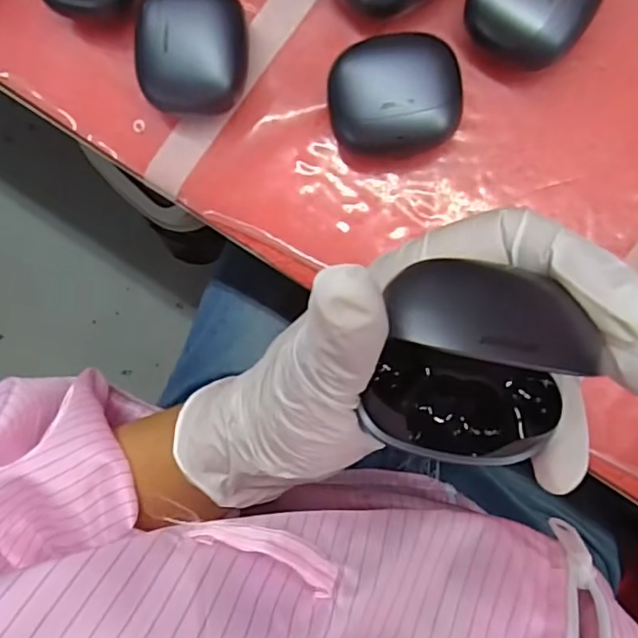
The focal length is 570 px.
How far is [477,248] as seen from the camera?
16.0cm

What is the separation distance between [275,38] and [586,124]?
5.87 inches

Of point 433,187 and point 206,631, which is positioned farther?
point 433,187

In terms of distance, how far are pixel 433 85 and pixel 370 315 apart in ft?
0.524

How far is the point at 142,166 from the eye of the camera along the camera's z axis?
28.4cm

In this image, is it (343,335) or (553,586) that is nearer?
(343,335)

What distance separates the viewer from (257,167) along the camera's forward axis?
0.900ft

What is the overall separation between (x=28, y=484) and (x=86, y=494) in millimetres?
20

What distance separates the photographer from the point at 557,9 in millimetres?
233

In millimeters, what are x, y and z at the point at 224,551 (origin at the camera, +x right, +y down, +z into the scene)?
(-26, 63, 155)

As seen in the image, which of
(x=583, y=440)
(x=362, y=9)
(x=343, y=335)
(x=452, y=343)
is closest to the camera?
(x=343, y=335)

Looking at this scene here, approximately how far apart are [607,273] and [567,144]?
0.471ft

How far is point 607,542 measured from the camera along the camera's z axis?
0.397 meters

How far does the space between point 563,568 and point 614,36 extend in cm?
22.5

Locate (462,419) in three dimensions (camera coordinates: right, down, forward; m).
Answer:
(0.043, 0.030, 0.171)

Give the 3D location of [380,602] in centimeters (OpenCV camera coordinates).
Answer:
(1.8, 8.1, 16.5)

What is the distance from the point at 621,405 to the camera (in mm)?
260

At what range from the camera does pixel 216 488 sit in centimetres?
21.2

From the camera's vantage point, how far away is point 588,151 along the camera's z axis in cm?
26.0

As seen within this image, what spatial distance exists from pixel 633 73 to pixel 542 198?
0.221ft

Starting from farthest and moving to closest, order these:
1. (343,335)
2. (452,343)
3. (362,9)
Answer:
1. (362,9)
2. (452,343)
3. (343,335)

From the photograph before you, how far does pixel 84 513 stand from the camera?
0.705 ft

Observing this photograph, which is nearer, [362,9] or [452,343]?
[452,343]
